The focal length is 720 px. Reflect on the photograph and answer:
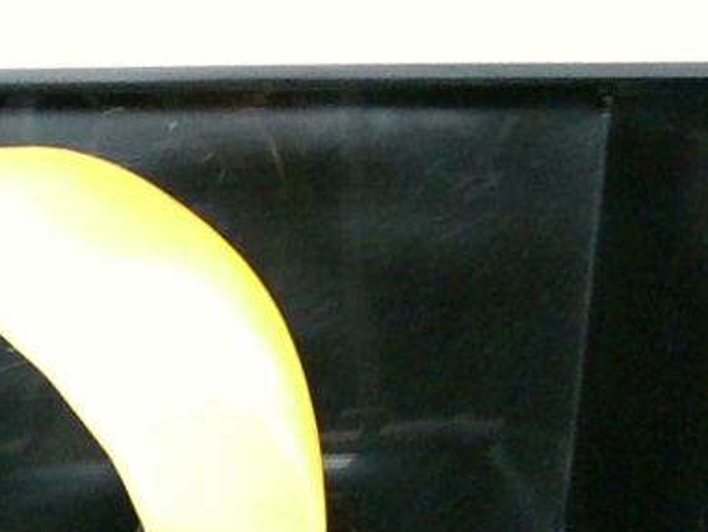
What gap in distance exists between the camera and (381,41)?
0.276 meters

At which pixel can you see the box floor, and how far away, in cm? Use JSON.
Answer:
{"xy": [480, 292], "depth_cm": 31.1}

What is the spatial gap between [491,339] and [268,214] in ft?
0.365

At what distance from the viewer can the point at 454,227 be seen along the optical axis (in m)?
0.301

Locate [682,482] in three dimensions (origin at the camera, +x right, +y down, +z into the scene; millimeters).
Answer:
(115, 76, 262)

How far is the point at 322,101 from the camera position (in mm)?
279

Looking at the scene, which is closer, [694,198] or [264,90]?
[694,198]

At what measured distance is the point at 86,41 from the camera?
26.3cm

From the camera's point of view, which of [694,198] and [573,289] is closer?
[694,198]

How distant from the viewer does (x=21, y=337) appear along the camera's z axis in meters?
0.117

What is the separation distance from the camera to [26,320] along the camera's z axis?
11.4 centimetres

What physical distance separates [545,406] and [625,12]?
169 mm

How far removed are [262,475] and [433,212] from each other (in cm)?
19.2

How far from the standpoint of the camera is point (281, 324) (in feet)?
0.416

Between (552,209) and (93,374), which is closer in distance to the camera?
(93,374)

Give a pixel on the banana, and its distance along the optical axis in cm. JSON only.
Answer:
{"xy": [164, 367], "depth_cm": 11.5}

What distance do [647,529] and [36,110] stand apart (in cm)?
28.4

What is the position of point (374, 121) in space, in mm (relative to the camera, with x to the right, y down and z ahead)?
(8, -56, 284)

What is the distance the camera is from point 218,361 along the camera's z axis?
0.381 feet
